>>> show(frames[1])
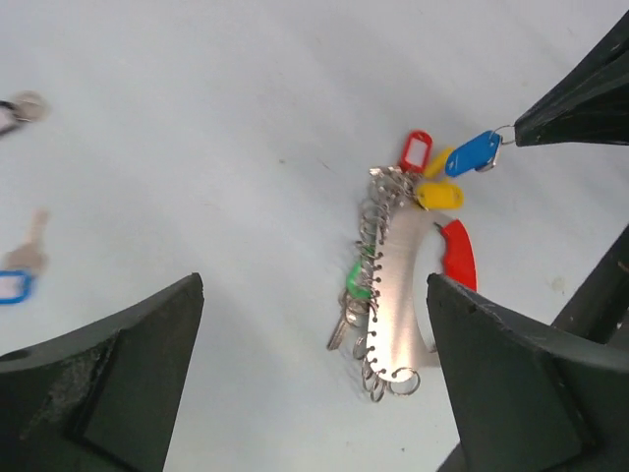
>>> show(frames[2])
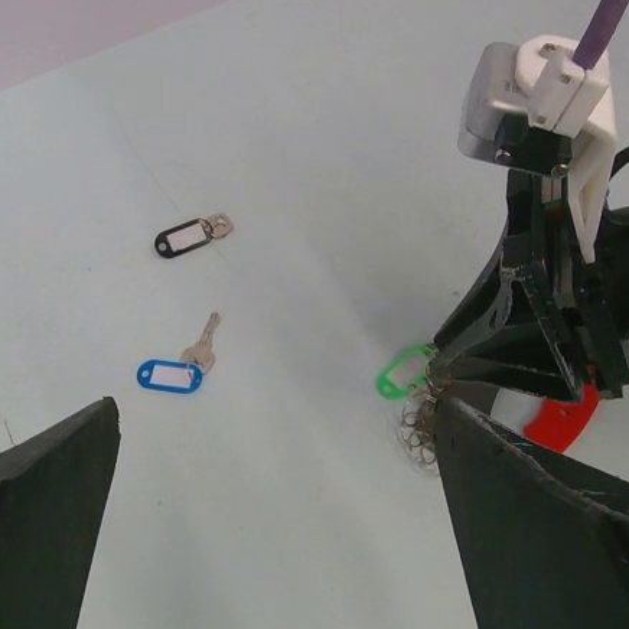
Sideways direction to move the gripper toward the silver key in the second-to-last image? left
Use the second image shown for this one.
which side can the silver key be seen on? left
